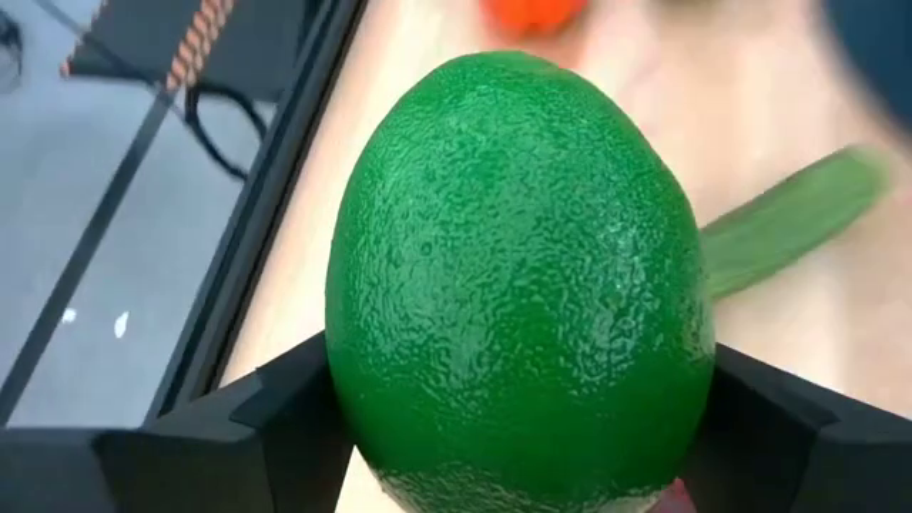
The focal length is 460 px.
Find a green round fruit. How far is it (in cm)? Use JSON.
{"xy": [520, 325], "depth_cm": 6.1}
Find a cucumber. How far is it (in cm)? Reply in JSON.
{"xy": [755, 241], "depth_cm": 19.9}
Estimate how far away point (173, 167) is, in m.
1.401
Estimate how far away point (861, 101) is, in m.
0.250
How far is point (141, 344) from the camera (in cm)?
120.9
